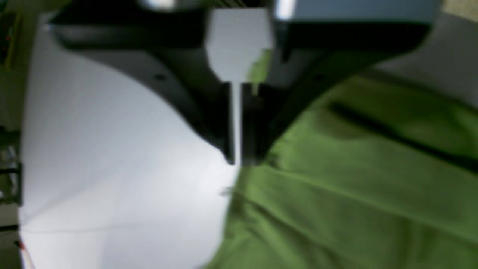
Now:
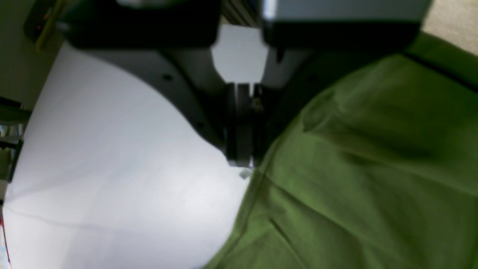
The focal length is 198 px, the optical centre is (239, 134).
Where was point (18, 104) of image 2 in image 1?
[2, 127]
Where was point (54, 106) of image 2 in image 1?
[42, 124]
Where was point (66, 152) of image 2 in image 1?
[68, 166]
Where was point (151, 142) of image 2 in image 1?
[150, 143]
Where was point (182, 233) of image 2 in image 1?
[199, 219]
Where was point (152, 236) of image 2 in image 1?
[173, 226]
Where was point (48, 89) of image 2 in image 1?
[30, 107]
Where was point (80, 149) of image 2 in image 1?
[82, 161]
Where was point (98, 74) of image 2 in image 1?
[77, 83]
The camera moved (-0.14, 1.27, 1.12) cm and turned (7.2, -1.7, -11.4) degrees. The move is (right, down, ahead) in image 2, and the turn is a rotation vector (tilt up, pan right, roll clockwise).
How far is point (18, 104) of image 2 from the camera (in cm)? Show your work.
Match in image 1: (2, 127)
Lens distortion: too large to triangulate
Depth ≈ 153.5 cm
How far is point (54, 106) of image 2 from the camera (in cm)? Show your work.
Match in image 1: (42, 124)
Lens distortion: small
Corrected for the turn = (42, 124) rotated by (-7.2, 1.7, 11.4) degrees = (58, 112)
Parallax in y = 112 − 106 = 6 px, too small to triangulate
Depth ≈ 52.7 cm
